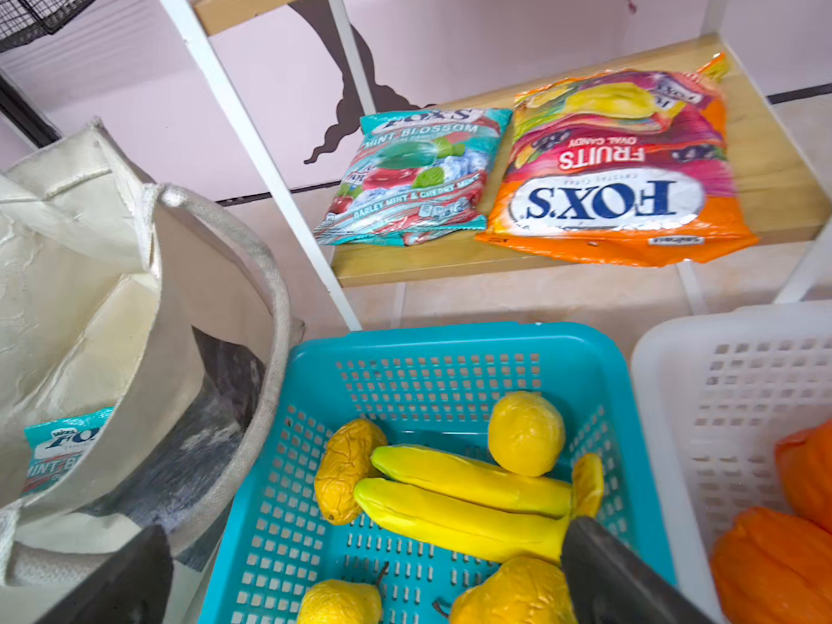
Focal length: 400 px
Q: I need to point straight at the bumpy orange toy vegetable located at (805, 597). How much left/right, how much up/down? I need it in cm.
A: right 21.0 cm, down 11.3 cm
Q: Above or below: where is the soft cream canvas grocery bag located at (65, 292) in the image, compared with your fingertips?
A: above
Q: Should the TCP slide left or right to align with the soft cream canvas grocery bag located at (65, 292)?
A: left
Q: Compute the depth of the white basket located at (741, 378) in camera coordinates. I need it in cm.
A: 26.1 cm
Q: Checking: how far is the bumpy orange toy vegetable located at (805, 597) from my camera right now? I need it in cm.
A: 19.2 cm
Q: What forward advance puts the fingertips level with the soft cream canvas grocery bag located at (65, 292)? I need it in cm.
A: 30.4 cm
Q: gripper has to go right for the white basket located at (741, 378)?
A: yes
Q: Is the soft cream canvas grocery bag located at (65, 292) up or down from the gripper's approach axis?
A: down
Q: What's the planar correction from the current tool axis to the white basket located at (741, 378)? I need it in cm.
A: right 24.6 cm, down 6.7 cm
